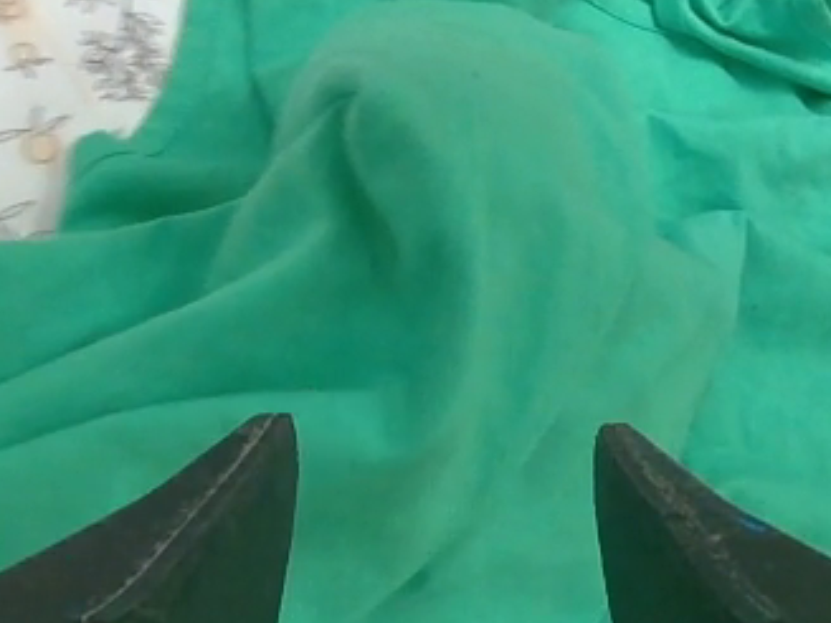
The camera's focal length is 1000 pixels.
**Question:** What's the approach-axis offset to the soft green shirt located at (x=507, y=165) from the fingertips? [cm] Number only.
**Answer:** 4.9

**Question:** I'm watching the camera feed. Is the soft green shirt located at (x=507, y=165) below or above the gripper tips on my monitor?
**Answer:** above

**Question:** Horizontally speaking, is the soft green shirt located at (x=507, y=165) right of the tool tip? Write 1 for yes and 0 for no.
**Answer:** 1

